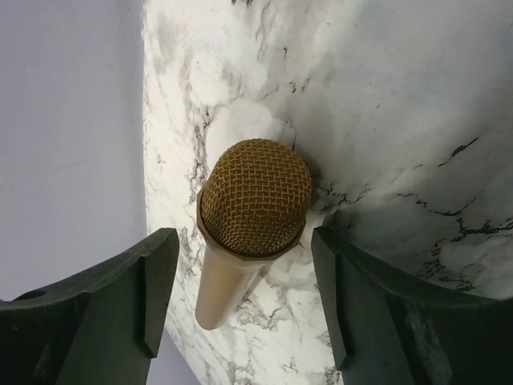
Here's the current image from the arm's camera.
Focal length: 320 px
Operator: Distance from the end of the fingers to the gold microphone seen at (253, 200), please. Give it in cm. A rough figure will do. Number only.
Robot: 4
